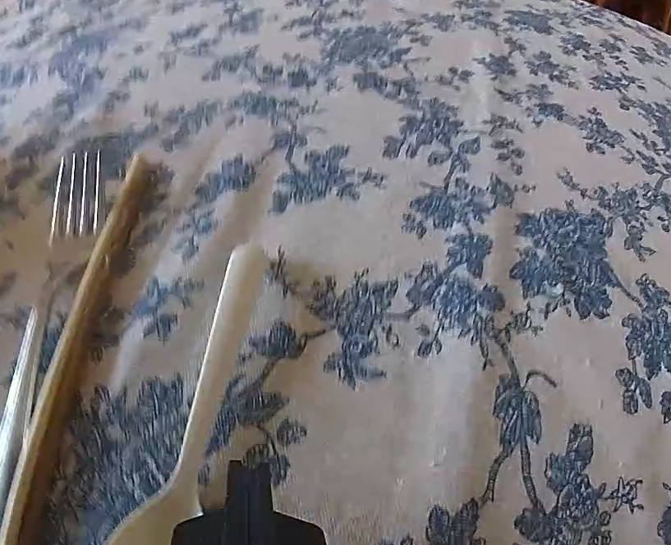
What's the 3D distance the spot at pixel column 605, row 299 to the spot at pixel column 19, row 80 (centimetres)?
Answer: 42.2 centimetres
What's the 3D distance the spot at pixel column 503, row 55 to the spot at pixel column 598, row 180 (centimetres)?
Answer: 14.5 centimetres
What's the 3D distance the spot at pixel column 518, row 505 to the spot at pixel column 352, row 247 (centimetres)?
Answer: 11.2 centimetres
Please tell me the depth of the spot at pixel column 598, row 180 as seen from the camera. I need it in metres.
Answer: 0.239 metres
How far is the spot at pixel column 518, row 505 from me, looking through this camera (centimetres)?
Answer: 13.2 centimetres
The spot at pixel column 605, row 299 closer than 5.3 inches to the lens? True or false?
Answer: False
